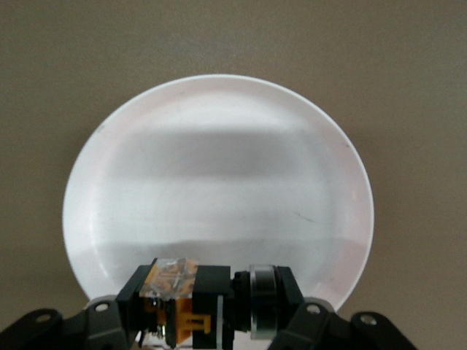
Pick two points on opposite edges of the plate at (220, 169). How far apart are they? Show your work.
Real size ≈ 17.4 cm
Edge pixels: (68, 182), (371, 195)
Size in pixels = √((371 − 68)² + (195 − 182)²) = 303 px
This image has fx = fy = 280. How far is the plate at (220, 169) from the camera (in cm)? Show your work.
Distance from the camera = focal length × real size ÷ size in pixels = 280 × 17.4 ÷ 303 = 16.1 cm
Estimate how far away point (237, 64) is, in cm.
16.5
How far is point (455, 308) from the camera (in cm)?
21.3
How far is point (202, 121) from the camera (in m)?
0.17
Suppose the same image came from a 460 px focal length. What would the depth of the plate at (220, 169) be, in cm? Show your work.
Distance from the camera = focal length × real size ÷ size in pixels = 460 × 17.4 ÷ 303 = 26.4 cm
